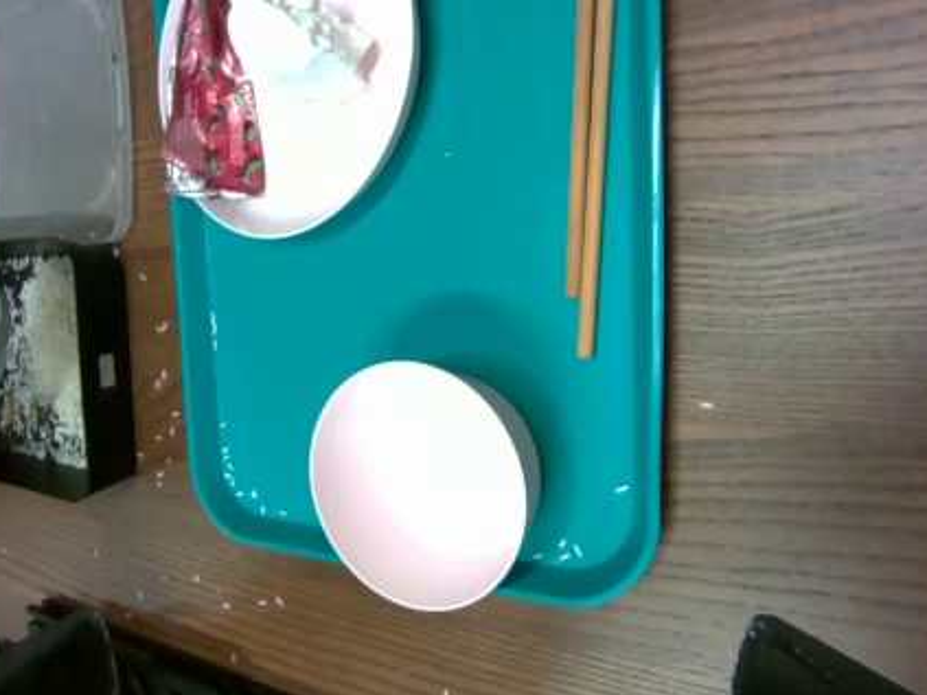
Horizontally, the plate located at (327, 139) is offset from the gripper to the left.
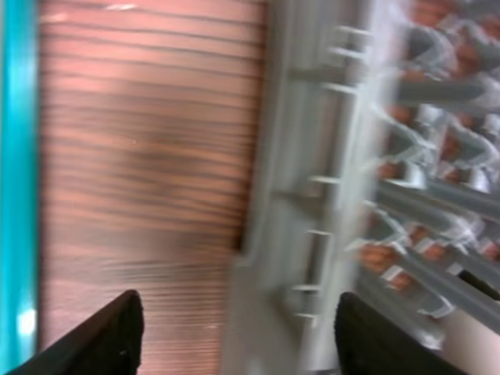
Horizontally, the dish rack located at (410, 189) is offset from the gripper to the right.
